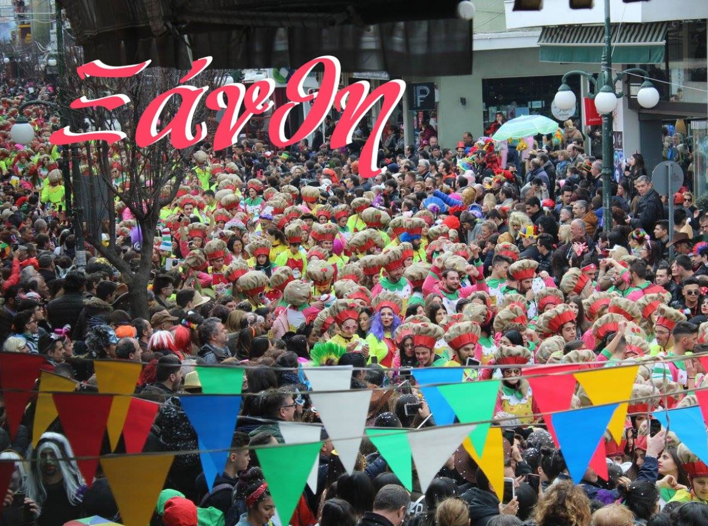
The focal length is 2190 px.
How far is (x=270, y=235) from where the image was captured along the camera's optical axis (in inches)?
1234

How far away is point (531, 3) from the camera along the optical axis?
13016 mm

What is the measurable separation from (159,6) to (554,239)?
1805 centimetres

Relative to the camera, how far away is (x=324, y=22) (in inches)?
641

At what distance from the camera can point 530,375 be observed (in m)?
11.7

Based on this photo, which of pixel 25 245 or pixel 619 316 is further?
pixel 25 245

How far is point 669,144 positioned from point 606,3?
17907 mm

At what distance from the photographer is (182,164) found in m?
31.9

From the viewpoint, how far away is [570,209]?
33219mm

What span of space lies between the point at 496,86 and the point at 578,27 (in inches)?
979

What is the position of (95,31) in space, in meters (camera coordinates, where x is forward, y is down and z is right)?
(16.19, -1.71, -1.91)

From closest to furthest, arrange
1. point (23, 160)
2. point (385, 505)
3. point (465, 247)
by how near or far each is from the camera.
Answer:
point (385, 505), point (465, 247), point (23, 160)

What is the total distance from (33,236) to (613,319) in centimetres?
2068

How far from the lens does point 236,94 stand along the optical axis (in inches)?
758

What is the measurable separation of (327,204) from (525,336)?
17053 mm

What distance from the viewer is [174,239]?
36.5 meters

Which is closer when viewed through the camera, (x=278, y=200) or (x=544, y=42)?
(x=278, y=200)

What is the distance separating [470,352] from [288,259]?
1132cm

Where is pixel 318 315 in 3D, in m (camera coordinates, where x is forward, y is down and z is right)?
(21.66, 0.52, -0.35)

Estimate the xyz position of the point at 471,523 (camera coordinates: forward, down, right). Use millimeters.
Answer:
(12445, 1483, 665)

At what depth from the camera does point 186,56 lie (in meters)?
17.3

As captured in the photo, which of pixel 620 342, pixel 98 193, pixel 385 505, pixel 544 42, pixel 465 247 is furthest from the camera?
pixel 544 42

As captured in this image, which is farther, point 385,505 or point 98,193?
point 98,193
